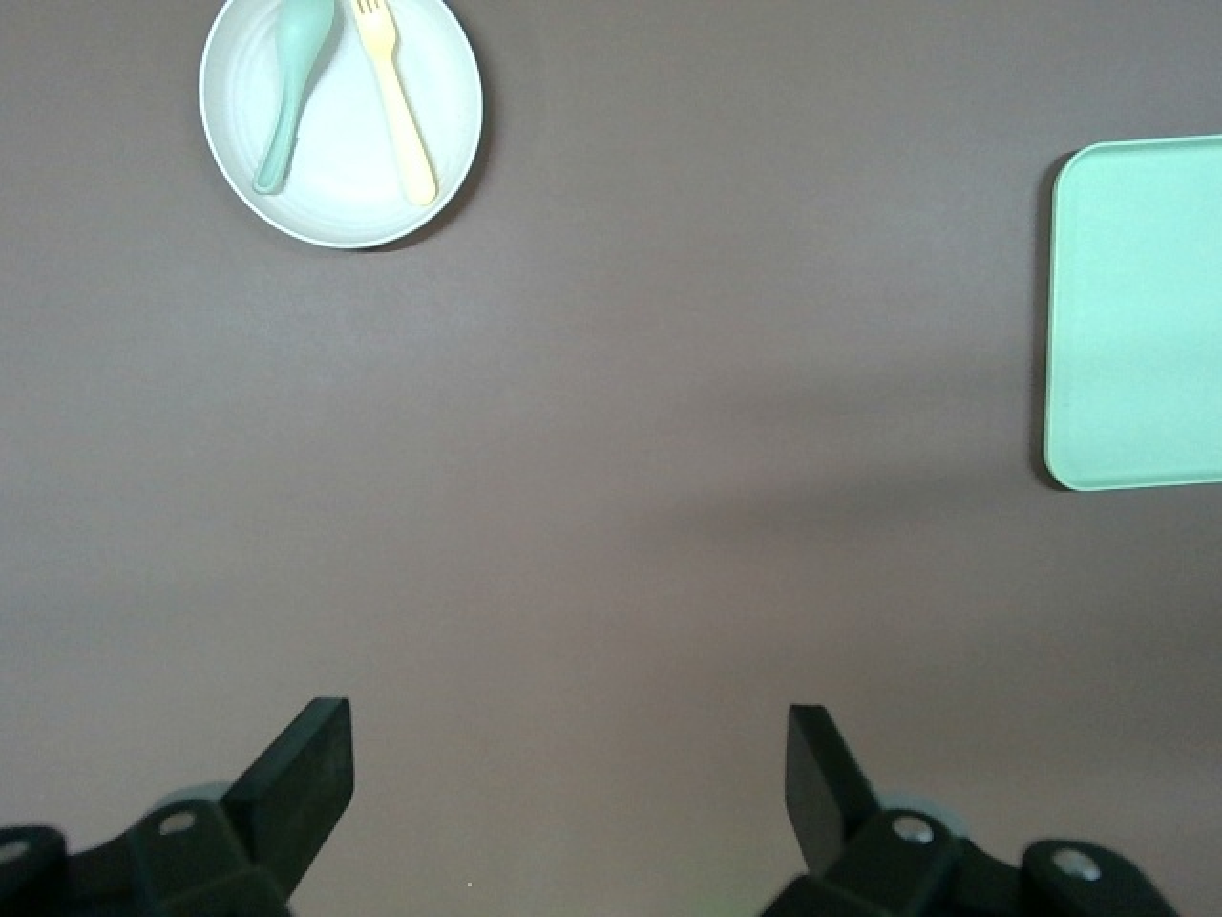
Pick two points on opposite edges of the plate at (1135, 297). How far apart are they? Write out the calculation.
Real span ≈ 26.5 cm
Edge pixels: (1133, 142), (1133, 486)
Span in the image = 486 − 142 = 344 px
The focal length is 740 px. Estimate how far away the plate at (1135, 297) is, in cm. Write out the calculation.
Distance = focal length × real span / span in the image = 740 × 26.5 / 344 = 57.0 cm
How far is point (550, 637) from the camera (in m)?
0.608
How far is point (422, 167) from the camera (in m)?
0.538
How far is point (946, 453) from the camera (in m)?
0.592
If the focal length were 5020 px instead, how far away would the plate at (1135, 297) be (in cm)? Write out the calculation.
Distance = focal length × real span / span in the image = 5020 × 26.5 / 344 = 386.7 cm
